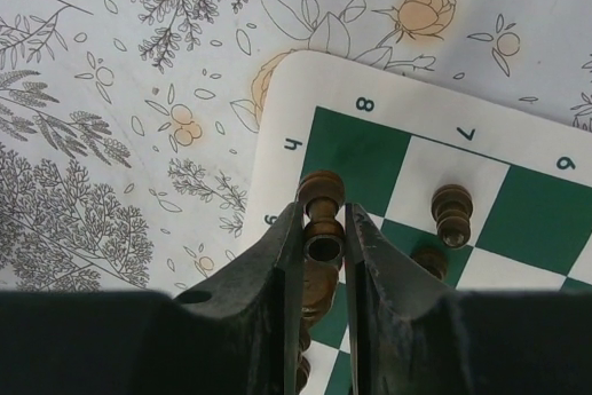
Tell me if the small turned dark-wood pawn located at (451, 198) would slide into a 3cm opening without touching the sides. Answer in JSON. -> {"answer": true}
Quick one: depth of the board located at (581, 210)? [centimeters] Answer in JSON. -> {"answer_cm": 16.3}
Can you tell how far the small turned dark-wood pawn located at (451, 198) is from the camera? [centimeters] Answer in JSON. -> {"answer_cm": 16.2}
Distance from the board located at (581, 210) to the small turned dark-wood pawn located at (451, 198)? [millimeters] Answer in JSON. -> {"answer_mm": 48}
